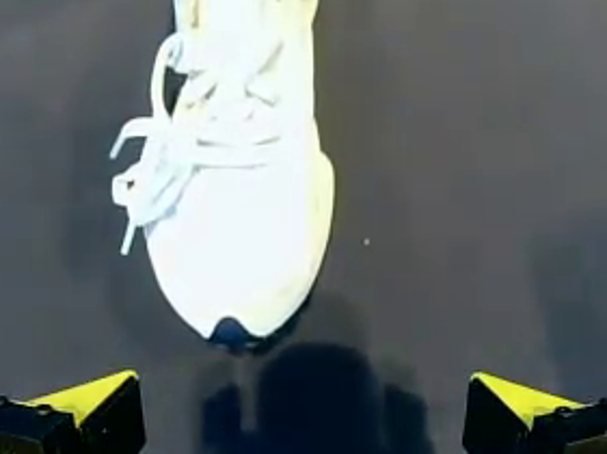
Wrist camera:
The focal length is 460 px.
[request] Need depth of point (515, 100) from the camera. Answer in mm.
[reply] 292 millimetres
[request] Checking: how far is point (197, 37) from my camera right now, in mm?
[reply] 224 millimetres
[request] Quick one: point (208, 165) or point (413, 148), which is farther out from the camera?
[reply] point (413, 148)
[request] Please estimate how far point (197, 37) lies from point (208, 165). Answer in mm.
[reply] 74 millimetres
[request] How far away from the viewer does point (361, 210) sit, in mm?
[reply] 275 millimetres
[request] Does point (333, 243) lie beyond 580 millimetres of the camera?
[reply] no
[request] please estimate depth for point (81, 59)
Answer in mm.
[reply] 305 millimetres
